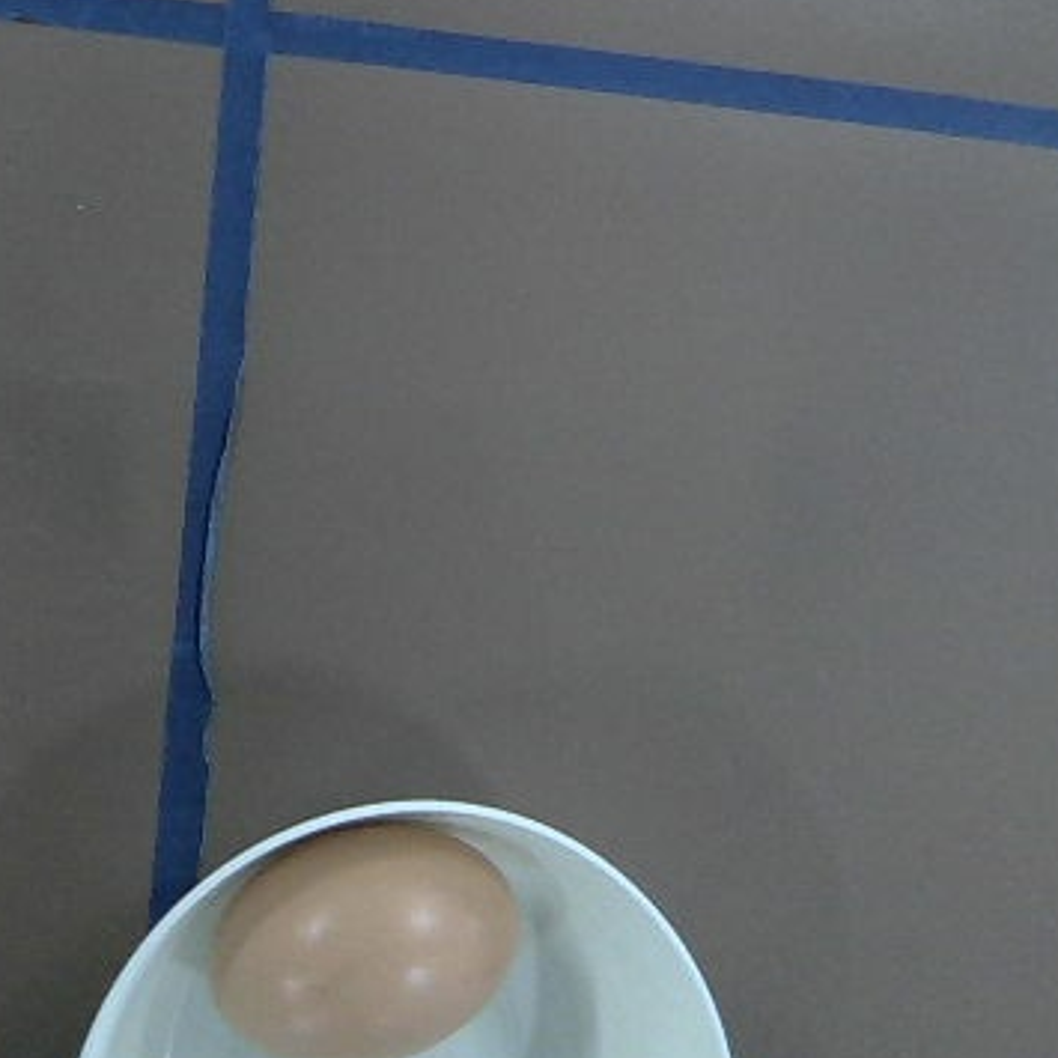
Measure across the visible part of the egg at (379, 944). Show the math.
Actual size ≈ 5.6 cm
Endpoints: (216, 944), (517, 944)
Apparent size = 517 - 216 = 301 px
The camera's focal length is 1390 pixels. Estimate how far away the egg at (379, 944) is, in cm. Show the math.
Depth = focal length × actual size / apparent size = 1390 × 5.6 / 301 = 25.9 cm
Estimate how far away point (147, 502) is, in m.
0.295
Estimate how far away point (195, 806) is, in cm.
28.9
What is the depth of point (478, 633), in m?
0.304
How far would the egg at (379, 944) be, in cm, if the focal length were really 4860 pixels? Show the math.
Depth = focal length × actual size / apparent size = 4860 × 5.6 / 301 = 90.4 cm
